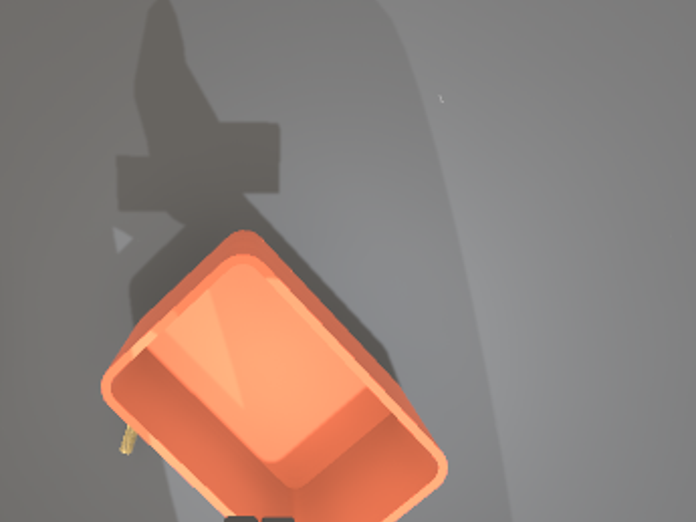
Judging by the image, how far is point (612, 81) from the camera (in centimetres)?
26.6

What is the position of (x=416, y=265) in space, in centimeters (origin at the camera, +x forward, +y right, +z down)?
(26.7, 2.4, 0.2)

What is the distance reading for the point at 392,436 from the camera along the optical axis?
255 mm

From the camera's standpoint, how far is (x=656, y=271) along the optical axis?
0.28 meters

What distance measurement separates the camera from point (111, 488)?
0.26m

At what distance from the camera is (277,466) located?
26.8 centimetres

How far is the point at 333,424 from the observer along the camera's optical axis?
26.9 cm

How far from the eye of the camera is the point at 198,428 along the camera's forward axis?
0.24 m

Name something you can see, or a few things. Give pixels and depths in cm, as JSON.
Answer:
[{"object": "bin", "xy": [273, 406], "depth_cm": 26.4}]

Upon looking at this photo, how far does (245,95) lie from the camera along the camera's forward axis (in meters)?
0.25
